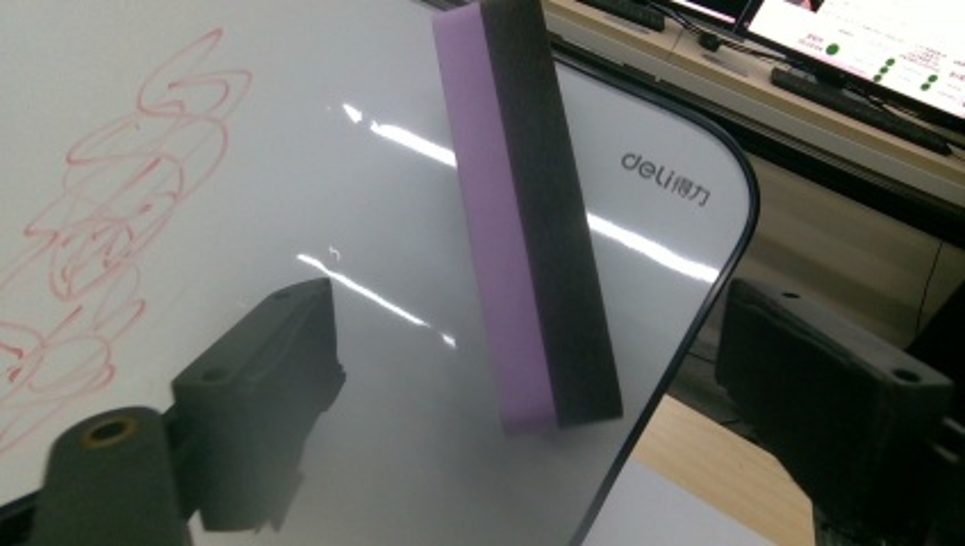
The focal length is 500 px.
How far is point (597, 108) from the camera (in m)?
0.17
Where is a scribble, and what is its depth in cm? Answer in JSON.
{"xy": [101, 205], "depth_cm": 19.4}
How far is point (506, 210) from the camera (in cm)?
11.7
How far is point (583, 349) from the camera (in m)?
0.11
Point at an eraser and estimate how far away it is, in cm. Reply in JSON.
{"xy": [524, 217], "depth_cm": 11.6}
